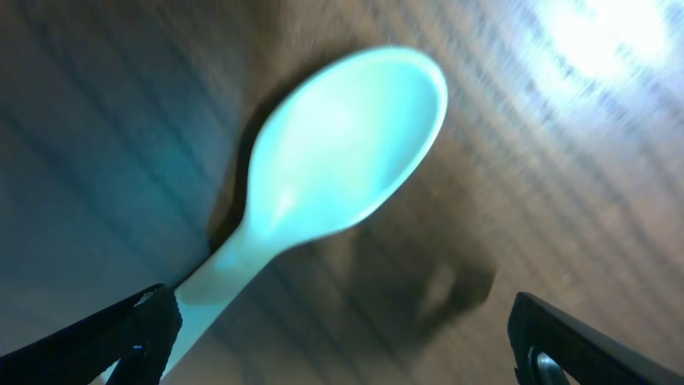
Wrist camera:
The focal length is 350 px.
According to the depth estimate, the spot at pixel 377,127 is 7.6 cm from the camera.
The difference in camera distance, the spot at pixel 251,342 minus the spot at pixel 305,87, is 5.3 cm.
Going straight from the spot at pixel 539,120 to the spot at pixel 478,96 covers 1.6 cm.
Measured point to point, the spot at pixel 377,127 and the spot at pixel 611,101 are 5.2 cm apart.
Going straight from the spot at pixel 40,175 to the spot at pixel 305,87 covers 8.4 cm.
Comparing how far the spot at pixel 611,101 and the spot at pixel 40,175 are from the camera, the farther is the spot at pixel 40,175.
